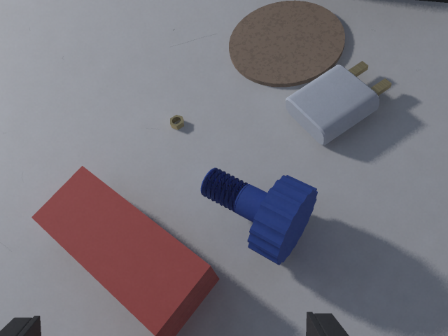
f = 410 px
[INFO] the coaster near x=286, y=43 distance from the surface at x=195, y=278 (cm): 20.2
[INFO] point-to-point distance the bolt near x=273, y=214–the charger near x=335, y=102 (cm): 10.3
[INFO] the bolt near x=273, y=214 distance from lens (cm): 21.3
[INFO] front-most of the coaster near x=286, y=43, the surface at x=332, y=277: surface at x=332, y=277
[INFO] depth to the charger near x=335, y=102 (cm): 27.4
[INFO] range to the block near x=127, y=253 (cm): 23.4
